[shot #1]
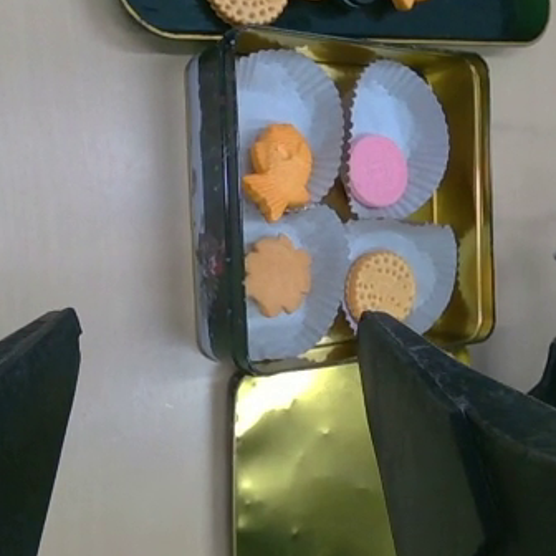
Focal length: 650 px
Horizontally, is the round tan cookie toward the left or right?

right

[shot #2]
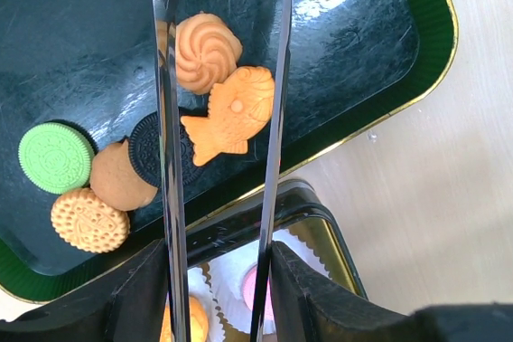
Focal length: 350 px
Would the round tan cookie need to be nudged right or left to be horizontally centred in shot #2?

right

